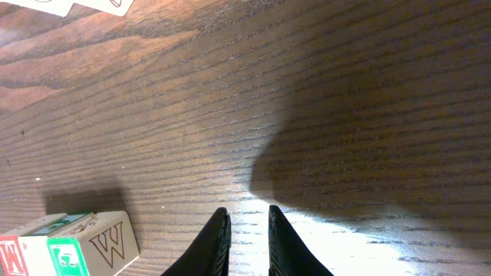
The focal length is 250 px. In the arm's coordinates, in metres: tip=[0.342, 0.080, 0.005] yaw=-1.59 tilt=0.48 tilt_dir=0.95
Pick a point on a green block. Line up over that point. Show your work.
Green block: at (64, 246)
Going straight down, the gripper lands at: (258, 210)
Error right in the image ≈ -0.095 m
Error up in the image ≈ -0.028 m
Image right, in the arm's axes = (cos(yaw), sin(yaw)) = (cos(-1.59), sin(-1.59)) = (-0.019, -1.000)
Image up, in the arm's axes = (-sin(yaw), cos(yaw)) = (1.000, -0.019)
Move = error right × image right + error up × image up = -0.095 × (-0.019, -1.000) + (-0.028) × (1.000, -0.019) = (-0.026, 0.096) m
New position = tip + move = (0.342, 0.080) + (-0.026, 0.096) = (0.316, 0.176) m
Distance to move = √((-0.026)² + 0.096²) = 0.099 m
Lined up before the move (within 0.02 m)? 0.099 ≥ 0.02, so no
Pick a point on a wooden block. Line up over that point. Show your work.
Wooden block: at (33, 241)
Going straight down, the gripper lands at: (258, 210)
Error right in the image ≈ -0.122 m
Error up in the image ≈ -0.032 m
Image right, in the arm's axes = (cos(yaw), sin(yaw)) = (cos(-1.59), sin(-1.59)) = (-0.019, -1.000)
Image up, in the arm's axes = (-sin(yaw), cos(yaw)) = (1.000, -0.019)
Move = error right × image right + error up × image up = -0.122 × (-0.019, -1.000) + (-0.032) × (1.000, -0.019) = (-0.030, 0.123) m
New position = tip + move = (0.342, 0.080) + (-0.030, 0.123) = (0.312, 0.203) m
Distance to move = √((-0.030)² + 0.123²) = 0.127 m
Lined up before the move (within 0.02 m)? 0.127 ≥ 0.02, so no
